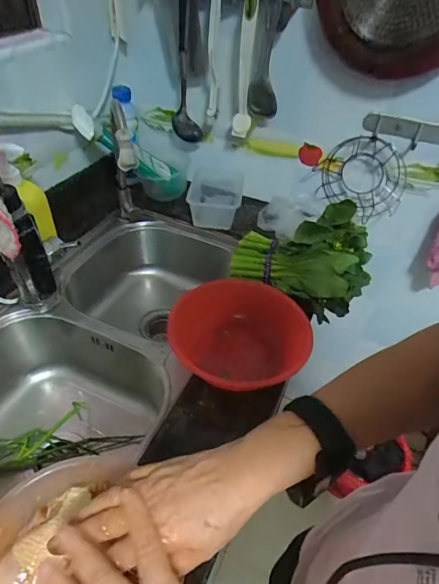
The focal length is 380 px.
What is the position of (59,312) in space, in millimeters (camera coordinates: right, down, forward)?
(-299, 40, 692)

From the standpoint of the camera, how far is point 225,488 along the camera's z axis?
0.919ft

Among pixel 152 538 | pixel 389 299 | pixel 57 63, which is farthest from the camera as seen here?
pixel 389 299

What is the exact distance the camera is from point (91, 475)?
38.1 centimetres

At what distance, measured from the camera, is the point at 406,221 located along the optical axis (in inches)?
36.60

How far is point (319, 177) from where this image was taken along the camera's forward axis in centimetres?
95.1

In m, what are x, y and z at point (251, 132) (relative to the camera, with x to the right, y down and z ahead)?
(0.074, -0.376, 0.935)

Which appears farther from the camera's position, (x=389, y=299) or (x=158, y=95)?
(x=389, y=299)

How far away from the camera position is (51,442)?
2.235 feet

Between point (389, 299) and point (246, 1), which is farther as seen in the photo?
point (389, 299)

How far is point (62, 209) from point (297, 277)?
0.58 m

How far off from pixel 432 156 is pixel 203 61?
0.52 m

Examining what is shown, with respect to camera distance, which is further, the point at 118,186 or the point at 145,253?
the point at 145,253

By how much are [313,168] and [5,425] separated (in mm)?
876

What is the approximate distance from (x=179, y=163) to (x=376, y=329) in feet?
2.48

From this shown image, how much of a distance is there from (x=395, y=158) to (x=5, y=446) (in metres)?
0.98

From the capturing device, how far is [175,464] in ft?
0.99

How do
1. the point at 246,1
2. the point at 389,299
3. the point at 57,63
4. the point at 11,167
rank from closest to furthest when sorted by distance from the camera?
1. the point at 11,167
2. the point at 246,1
3. the point at 57,63
4. the point at 389,299

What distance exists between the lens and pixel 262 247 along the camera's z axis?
2.352 feet

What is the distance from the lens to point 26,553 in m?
0.32

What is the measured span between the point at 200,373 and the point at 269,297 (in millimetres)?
196

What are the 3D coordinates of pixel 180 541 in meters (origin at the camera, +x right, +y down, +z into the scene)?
(-0.028, 0.181, 0.260)

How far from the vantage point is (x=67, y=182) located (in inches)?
33.83
